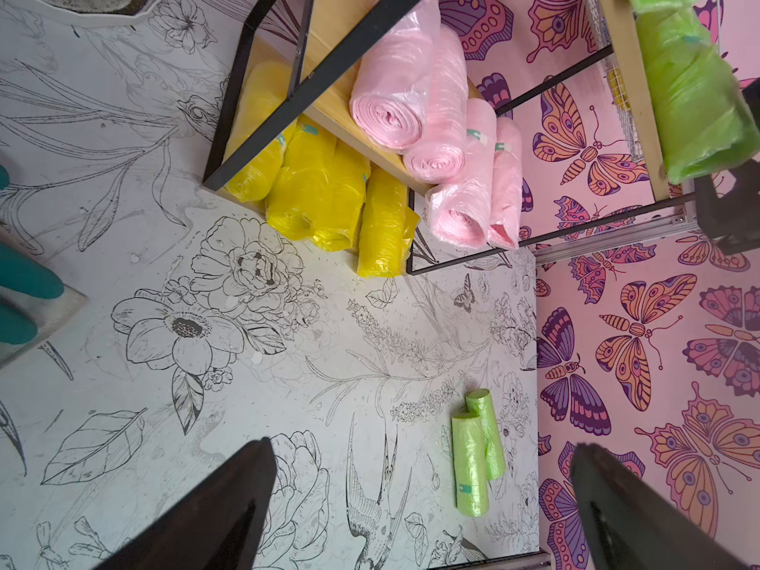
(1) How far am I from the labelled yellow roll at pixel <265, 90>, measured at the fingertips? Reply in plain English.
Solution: The gap between the jaw tips and the labelled yellow roll at pixel <265, 90> is about 36.0 centimetres.
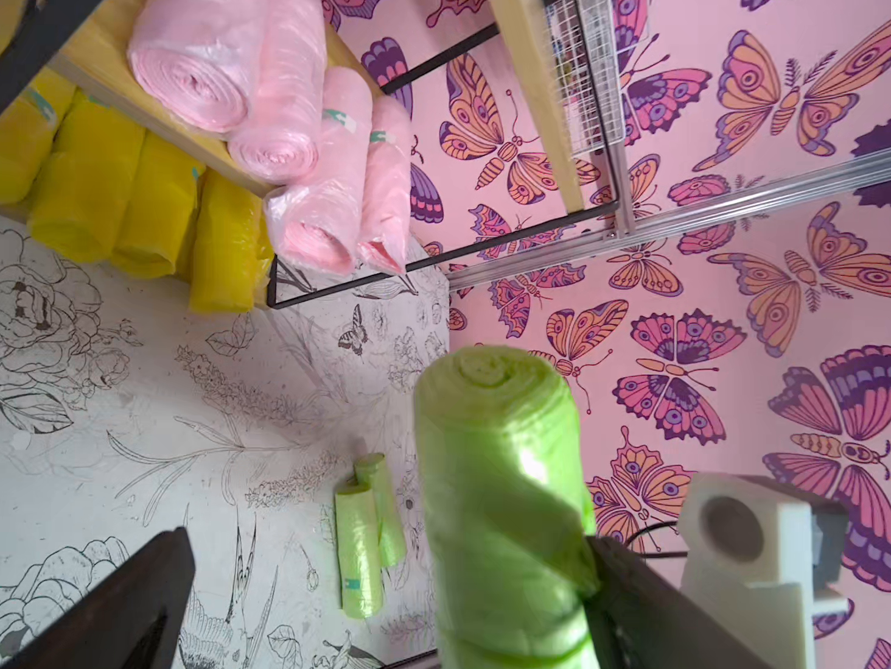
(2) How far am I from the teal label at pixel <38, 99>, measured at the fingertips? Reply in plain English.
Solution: The gap between the jaw tips and the teal label at pixel <38, 99> is about 33.7 centimetres.
